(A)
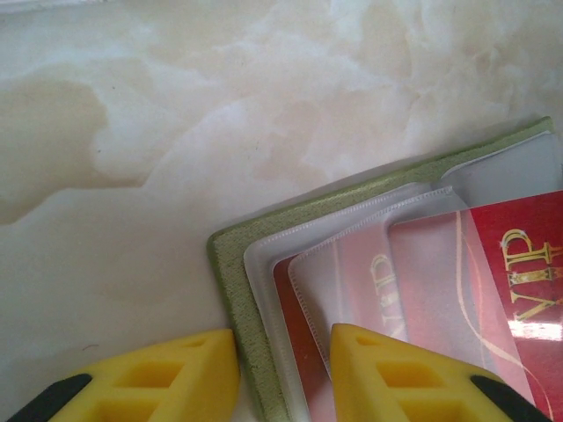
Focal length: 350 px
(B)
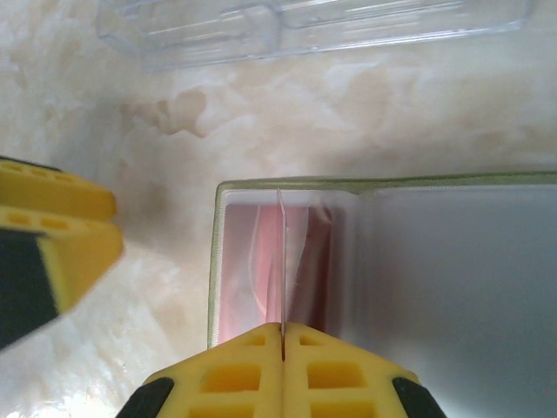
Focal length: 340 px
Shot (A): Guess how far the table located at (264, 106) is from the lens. The photo places the table located at (264, 106) at a depth of 93mm.
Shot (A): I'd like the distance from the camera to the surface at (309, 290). The camera sees the surface at (309, 290) at a depth of 95mm.
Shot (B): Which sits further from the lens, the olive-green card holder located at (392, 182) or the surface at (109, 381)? From the camera's viewpoint, the farther of the surface at (109, 381) and the olive-green card holder located at (392, 182) is the surface at (109, 381).
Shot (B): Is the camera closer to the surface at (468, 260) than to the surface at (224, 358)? no
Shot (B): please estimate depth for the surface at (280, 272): The surface at (280, 272) is at a depth of 149mm.
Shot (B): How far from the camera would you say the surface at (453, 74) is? Looking through the camera, the surface at (453, 74) is about 125mm away.
